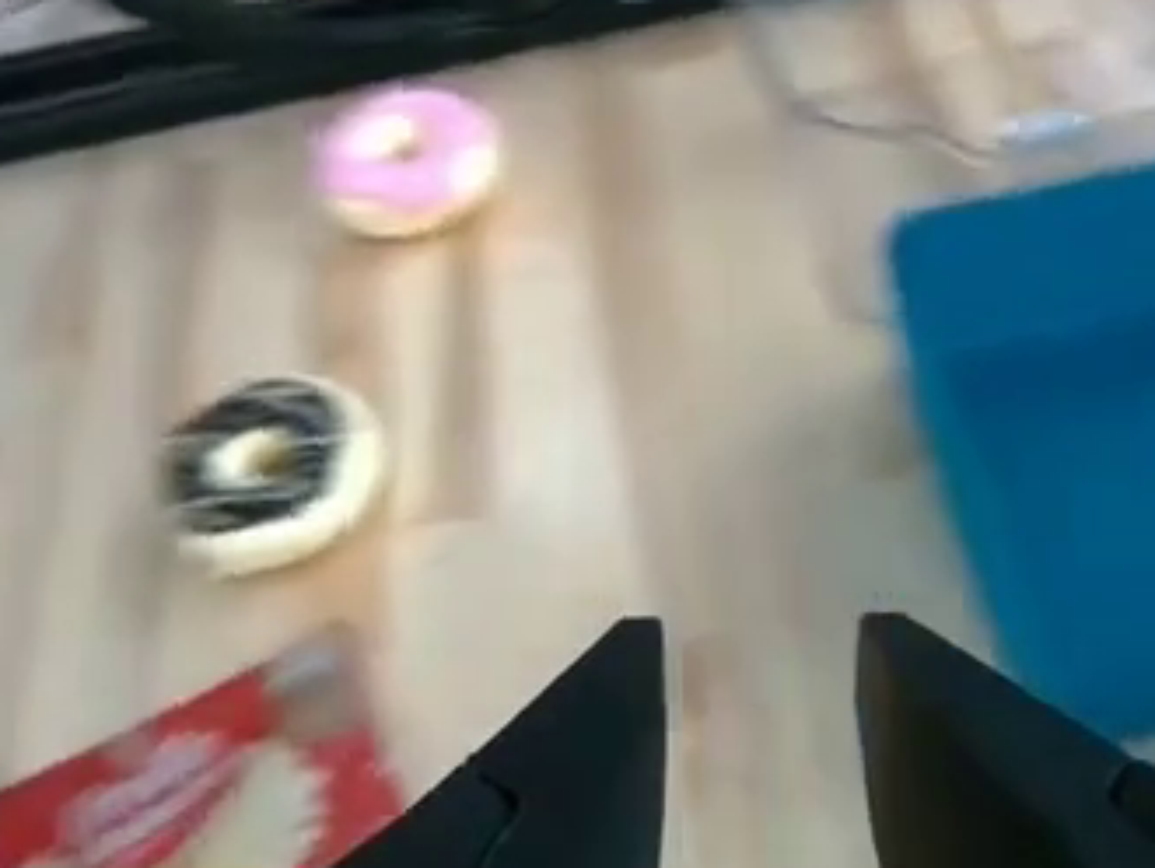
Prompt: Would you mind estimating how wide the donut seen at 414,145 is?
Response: Something like 8.3 cm.

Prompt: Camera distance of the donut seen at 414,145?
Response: The depth is 52.2 cm.

